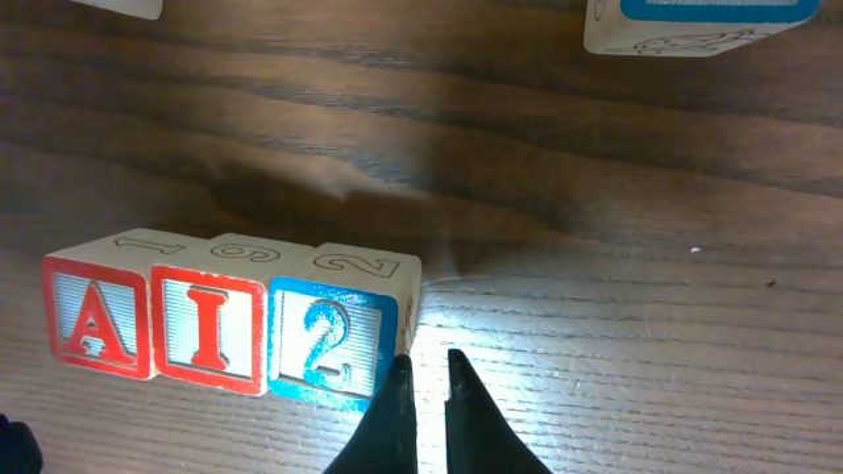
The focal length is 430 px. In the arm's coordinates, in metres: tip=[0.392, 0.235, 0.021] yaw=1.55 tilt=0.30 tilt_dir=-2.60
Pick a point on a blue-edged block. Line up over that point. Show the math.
Blue-edged block: at (697, 20)
Going straight down, the gripper lands at: (433, 340)
Error right in the picture: about 0.047 m
Error up in the picture: about 0.073 m
Picture right, in the arm's axes = (cos(yaw), sin(yaw)) = (cos(1.55), sin(1.55)) = (0.021, 1.000)
Picture up, in the arm's axes = (-sin(yaw), cos(yaw)) = (-1.000, 0.021)
Move = error right * picture right + error up * picture up = 0.047 * (0.021, 1.000) + 0.073 * (-1.000, 0.021) = (-0.072, 0.049) m
New position = tip + move = (0.392, 0.235) + (-0.072, 0.049) = (0.320, 0.284) m
Length of the move = sqrt((-0.072)^2 + 0.049^2) = 0.087 m
Already lined up (within 0.02 m)? 0.087 >= 0.02, so no
